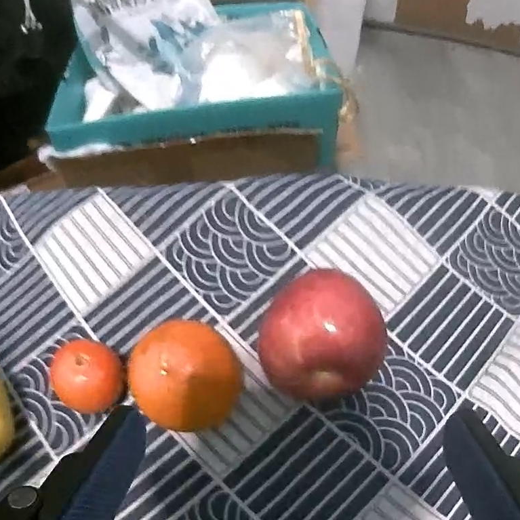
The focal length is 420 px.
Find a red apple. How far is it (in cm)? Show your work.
Location: (324, 330)
Edge pixels: (269, 379), (372, 297)
Apparent size = √((372 − 269)² + (379 − 297)²) = 132 px
True size ≈ 6.8 cm
Depth = focal length × true size / apparent size = 420 × 6.8 / 132 = 21.6 cm
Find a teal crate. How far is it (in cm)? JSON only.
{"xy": [312, 110], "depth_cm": 43.2}
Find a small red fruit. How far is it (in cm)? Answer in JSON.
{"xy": [87, 370], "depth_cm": 21.1}
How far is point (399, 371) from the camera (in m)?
0.260
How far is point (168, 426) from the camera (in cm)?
21.0
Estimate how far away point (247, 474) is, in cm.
22.7
